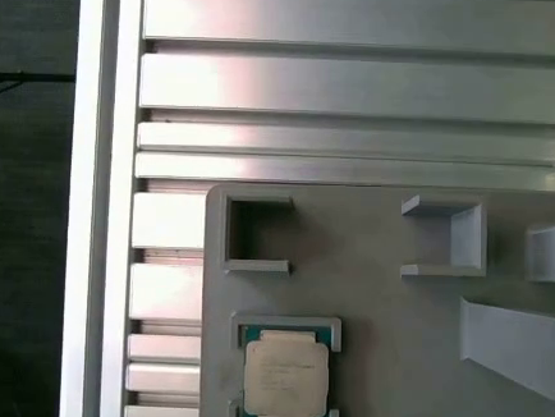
The offset in depth of the point at (205, 67) relative to the point at (229, 412) is 4 centimetres.
A straight line from the point at (205, 67) to the point at (229, 412) would be 19 centimetres long.
The camera is separated from the point at (356, 14) by 30 centimetres.
Relative to the camera, the point at (515, 122) sits at a depth of 29 centimetres.
The image puts the point at (257, 37) at a depth of 30 centimetres.
The straight-line distance between the point at (257, 37) and the point at (420, 219) is 14 centimetres.
The distance from the camera to the point at (420, 219) comes out to 28 centimetres.
